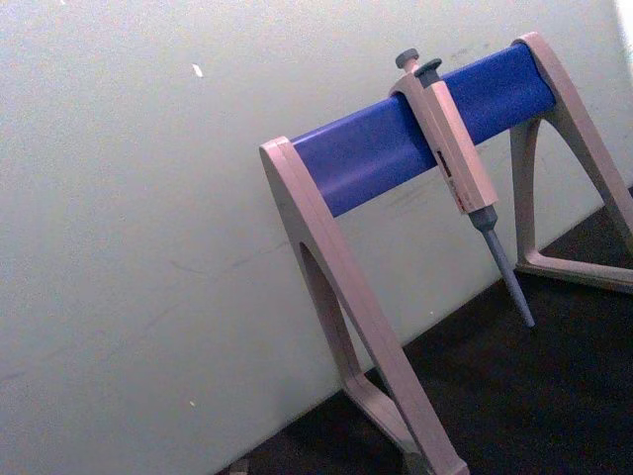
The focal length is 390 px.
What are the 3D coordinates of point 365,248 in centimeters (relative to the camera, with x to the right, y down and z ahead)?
(5.1, 1.8, 41.9)

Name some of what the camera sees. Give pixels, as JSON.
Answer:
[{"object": "pipette", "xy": [460, 168]}]

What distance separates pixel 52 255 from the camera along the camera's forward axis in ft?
1.071

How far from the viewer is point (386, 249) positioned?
428mm

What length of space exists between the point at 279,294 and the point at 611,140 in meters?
0.483

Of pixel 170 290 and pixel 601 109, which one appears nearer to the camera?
pixel 170 290

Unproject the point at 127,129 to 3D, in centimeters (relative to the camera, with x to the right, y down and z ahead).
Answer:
(-16.2, -8.7, 32.9)

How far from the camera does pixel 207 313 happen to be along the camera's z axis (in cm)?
37.9

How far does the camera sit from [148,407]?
1.231 ft

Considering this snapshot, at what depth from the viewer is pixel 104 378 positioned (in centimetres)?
35.7

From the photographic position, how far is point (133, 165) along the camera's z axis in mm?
335

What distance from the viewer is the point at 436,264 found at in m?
0.452

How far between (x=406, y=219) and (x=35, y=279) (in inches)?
14.00

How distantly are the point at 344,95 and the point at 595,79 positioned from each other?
34.3 centimetres

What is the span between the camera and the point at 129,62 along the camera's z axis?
321 millimetres

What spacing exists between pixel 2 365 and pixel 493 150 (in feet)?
1.748
